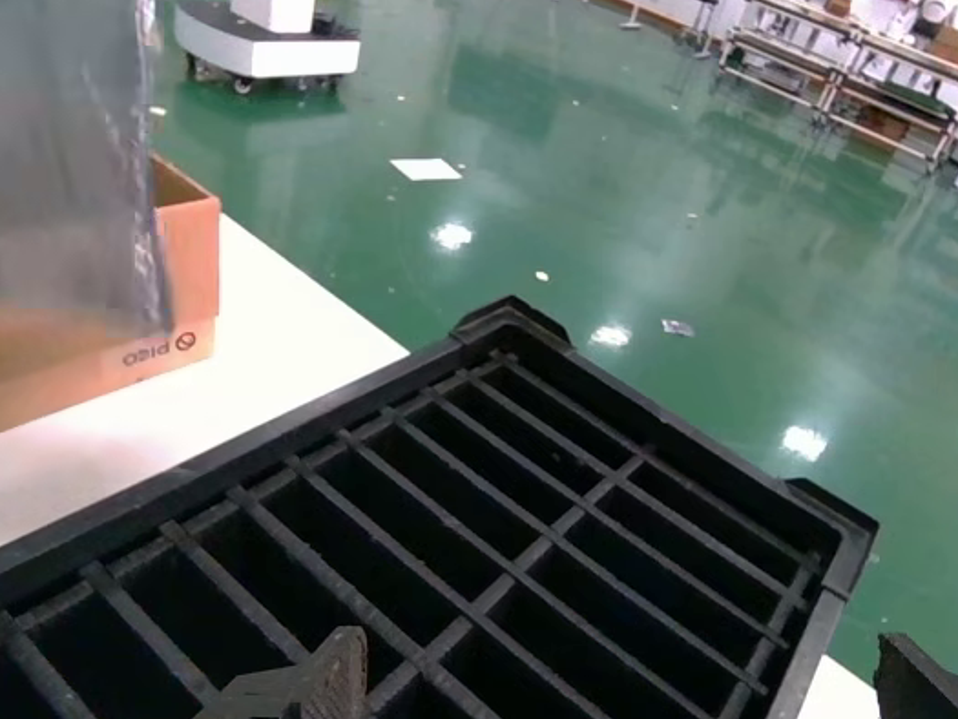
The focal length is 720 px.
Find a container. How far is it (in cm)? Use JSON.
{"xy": [539, 504], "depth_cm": 48.2}
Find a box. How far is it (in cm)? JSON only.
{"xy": [181, 256], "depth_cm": 58.1}
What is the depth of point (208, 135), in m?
2.624
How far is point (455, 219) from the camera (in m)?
2.605
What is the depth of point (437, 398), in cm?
52.0
